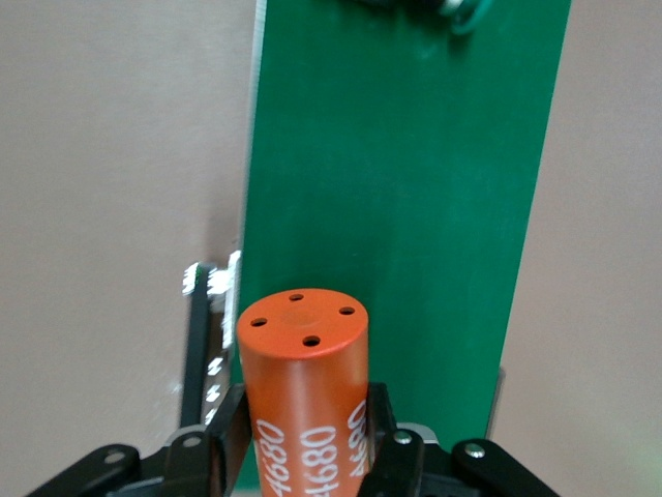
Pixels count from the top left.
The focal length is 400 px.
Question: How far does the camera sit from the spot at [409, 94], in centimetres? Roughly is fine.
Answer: 19 cm or so.

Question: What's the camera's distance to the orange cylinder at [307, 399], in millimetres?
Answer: 122 mm or so.

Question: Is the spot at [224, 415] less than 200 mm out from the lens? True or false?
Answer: True.

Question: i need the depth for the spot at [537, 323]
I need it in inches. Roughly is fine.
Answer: It's 12 in away.

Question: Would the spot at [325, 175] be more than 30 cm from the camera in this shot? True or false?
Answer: False.

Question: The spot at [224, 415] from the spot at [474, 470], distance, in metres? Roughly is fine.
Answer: roughly 0.08 m

